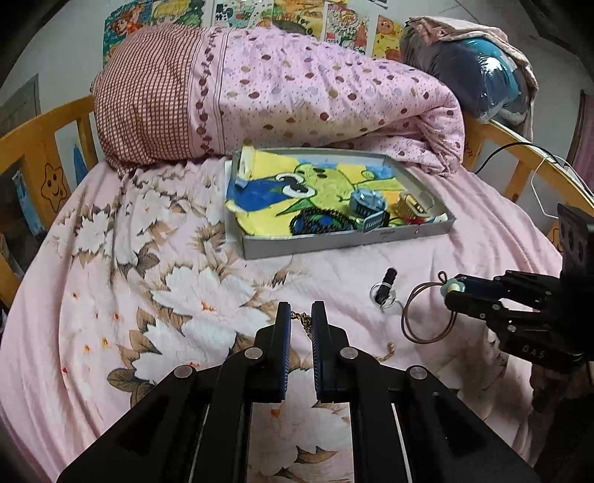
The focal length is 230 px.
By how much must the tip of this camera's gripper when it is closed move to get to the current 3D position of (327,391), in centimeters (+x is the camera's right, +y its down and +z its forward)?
(1.0, 1.3, -6.5)

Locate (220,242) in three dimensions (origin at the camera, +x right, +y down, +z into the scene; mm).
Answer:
(-95, -9, 268)

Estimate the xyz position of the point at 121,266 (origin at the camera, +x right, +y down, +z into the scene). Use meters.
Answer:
(-0.199, 0.019, 0.200)

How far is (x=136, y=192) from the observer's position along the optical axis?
325 mm

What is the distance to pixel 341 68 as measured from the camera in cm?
36.1

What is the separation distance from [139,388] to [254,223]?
0.236 metres

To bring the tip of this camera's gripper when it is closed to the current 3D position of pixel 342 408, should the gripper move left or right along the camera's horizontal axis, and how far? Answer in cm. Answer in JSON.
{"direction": "right", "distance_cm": 3.5}

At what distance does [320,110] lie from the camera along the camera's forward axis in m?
0.367

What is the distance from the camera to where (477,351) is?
0.600 feet

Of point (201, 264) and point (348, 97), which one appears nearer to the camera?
point (201, 264)

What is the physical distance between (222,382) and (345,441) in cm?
14.0

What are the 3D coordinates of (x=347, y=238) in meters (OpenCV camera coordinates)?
(0.059, -0.014, 0.269)

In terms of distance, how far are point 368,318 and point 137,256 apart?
27.3 centimetres

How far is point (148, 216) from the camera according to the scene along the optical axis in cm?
28.5

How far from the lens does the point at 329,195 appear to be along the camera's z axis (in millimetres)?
371

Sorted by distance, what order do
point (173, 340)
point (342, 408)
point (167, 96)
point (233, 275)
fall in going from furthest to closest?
1. point (167, 96)
2. point (233, 275)
3. point (173, 340)
4. point (342, 408)

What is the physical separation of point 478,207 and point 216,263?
0.537 metres

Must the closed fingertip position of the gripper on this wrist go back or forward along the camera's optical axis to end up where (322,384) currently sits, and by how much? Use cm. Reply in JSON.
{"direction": "back", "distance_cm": 6.2}

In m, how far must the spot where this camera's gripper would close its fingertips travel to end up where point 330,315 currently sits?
0.092

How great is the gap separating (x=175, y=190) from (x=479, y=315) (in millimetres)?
444

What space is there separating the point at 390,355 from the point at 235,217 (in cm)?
21.2

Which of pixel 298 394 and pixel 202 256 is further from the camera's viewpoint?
pixel 202 256

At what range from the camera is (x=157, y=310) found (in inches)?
7.35

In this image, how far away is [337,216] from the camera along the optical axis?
326mm

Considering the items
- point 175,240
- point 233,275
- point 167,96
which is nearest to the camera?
point 233,275

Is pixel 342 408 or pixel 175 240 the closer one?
pixel 342 408

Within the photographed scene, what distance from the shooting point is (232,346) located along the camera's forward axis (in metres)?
0.181
